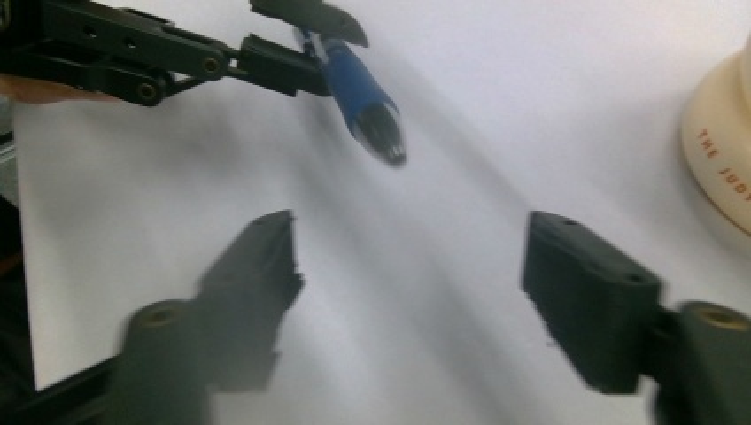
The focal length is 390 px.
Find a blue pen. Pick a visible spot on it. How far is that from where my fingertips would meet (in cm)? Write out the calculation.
Where the fingertips would meet: pixel (405, 241), depth ~ 11.2 cm
Blue pen: pixel (365, 103), depth ~ 12.6 cm
Ahead = object depth - fingertip depth = 12.6 - 11.2 = 1.4 cm
Right of the fingertips ~ -1.2 cm
Down from the fingertips ~ -4.4 cm
Distance = sqrt(ahead**2 + right**2 + down**2) = sqrt(1.4**2 + (-1.2)**2 + (-4.4)**2) = 4.8 cm
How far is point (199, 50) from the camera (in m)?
0.127
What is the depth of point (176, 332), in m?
0.059
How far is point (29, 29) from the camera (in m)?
0.113
